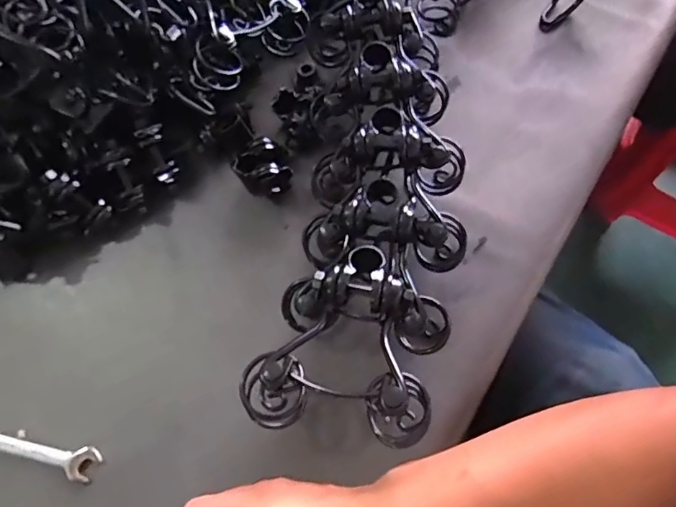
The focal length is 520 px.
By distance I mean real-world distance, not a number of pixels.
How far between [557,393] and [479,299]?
0.140 metres

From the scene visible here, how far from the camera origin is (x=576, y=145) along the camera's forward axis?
0.468m

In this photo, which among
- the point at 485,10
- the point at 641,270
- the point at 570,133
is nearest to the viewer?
the point at 570,133

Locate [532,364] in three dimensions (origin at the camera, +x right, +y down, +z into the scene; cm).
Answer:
(19.8, 11.1, 50.9)

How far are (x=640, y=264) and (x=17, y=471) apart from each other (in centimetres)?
118.2

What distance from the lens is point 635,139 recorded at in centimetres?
100.3

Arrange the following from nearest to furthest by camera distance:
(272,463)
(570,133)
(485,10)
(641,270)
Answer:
(272,463) → (570,133) → (485,10) → (641,270)

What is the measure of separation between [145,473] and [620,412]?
0.352m

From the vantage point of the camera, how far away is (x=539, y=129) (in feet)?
1.585

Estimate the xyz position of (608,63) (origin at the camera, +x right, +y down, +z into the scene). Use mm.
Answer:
(279, -196, 499)

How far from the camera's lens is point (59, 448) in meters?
0.445

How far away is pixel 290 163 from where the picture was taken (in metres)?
0.515

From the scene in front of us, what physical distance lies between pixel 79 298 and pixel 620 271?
1.108 metres

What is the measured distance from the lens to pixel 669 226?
1.061 metres

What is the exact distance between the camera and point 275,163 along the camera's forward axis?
18.95 inches

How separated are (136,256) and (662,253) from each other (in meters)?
1.101

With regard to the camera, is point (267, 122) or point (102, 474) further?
point (267, 122)

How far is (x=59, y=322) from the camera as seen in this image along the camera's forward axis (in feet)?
1.601

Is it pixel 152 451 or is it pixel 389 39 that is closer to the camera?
pixel 152 451

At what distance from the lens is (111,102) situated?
0.489 metres

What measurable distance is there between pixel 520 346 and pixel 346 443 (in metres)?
0.211

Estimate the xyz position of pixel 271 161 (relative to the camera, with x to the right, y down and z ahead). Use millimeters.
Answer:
(-57, -84, 483)

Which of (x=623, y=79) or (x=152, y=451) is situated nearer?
(x=152, y=451)
